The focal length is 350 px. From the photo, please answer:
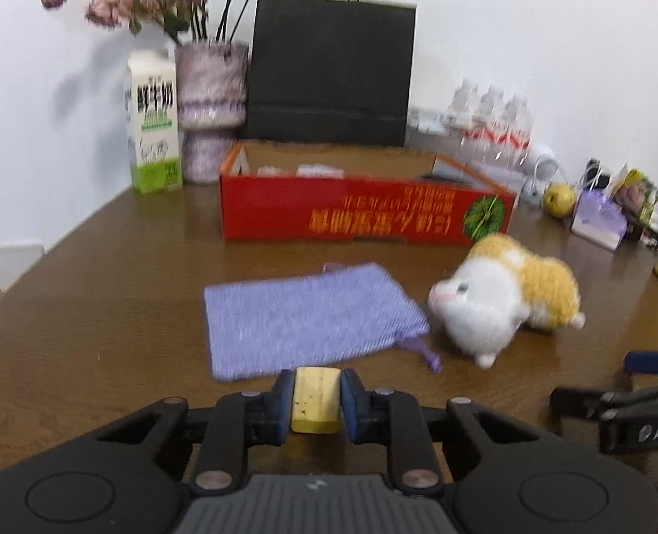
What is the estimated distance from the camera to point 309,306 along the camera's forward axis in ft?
0.802

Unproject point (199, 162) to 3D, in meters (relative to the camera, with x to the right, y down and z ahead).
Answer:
(-0.209, -0.174, 0.531)

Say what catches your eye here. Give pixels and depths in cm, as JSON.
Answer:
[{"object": "purple pouch", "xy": [310, 320], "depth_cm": 22.9}, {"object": "plush toy", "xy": [503, 296], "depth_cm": 19.9}, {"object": "red box", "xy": [366, 212], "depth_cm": 34.5}, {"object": "small yellow block", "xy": [315, 401], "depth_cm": 12.2}]

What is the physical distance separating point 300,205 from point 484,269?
181mm

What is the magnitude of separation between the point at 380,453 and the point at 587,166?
2.924ft

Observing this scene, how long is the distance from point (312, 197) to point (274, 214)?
4.0cm

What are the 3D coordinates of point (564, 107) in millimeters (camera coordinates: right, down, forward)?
(545, -378, 619)

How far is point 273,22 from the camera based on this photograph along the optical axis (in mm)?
441

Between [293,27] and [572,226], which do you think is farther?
[572,226]

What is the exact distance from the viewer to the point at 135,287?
0.258m

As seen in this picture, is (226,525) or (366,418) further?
(366,418)

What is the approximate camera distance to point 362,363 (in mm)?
204

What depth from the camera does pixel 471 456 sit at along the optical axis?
0.225 feet

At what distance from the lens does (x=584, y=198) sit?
0.484 metres

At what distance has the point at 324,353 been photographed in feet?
0.669

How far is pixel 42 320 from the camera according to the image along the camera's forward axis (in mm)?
207

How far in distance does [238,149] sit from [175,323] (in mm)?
308

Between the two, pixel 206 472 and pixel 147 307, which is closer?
pixel 206 472
